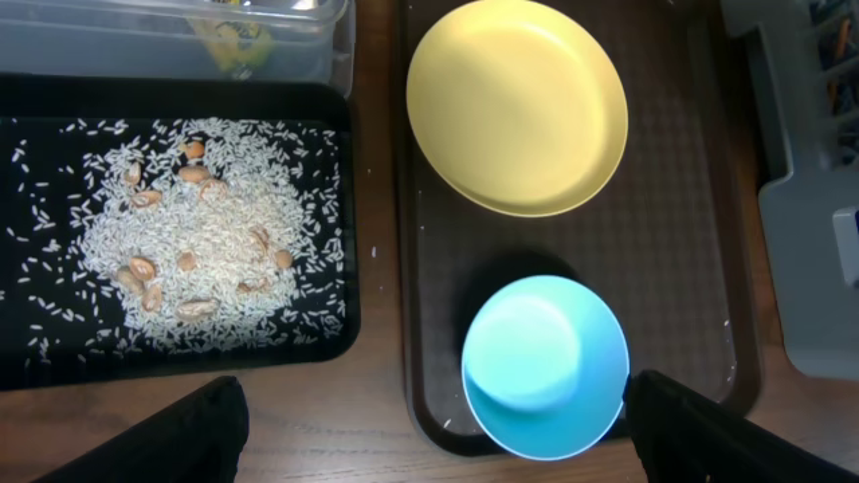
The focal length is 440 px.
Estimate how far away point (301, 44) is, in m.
0.265
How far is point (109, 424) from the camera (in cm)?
27.5
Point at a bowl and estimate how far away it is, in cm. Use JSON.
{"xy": [544, 350], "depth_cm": 32.7}
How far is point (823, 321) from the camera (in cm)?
35.3
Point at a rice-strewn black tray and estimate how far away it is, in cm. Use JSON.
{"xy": [46, 102], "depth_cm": 28.2}
